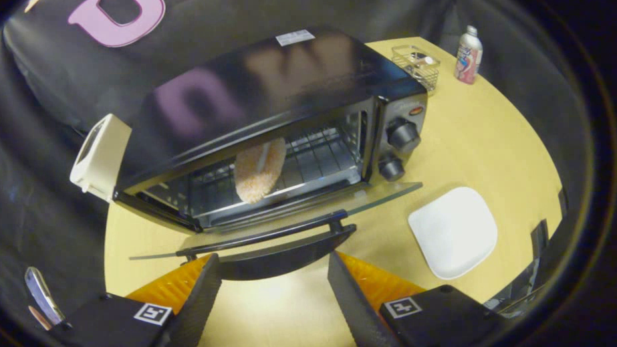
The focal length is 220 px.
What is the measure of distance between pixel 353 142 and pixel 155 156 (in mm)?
217

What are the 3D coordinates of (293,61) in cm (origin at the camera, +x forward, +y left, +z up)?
(21.0, 1.1, 13.9)

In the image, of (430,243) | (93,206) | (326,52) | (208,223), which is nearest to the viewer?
(326,52)

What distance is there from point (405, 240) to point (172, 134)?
0.329 meters

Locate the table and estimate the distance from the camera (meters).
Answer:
(269, 319), 0.236 meters

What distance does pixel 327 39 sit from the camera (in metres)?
0.231

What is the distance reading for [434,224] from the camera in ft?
0.907

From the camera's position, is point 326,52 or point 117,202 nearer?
point 117,202

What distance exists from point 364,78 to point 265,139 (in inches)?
4.29

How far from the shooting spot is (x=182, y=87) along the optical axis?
233 mm

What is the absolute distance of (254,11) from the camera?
40.0cm

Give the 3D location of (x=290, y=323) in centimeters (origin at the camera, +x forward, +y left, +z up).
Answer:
(22.9, 1.4, -23.3)

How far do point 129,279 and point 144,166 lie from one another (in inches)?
14.09

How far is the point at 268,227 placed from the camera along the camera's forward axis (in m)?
0.320

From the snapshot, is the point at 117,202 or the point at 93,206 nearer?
the point at 117,202

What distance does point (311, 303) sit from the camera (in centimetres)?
24.6

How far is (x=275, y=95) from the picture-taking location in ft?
0.596

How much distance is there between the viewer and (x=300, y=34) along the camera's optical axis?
253 millimetres
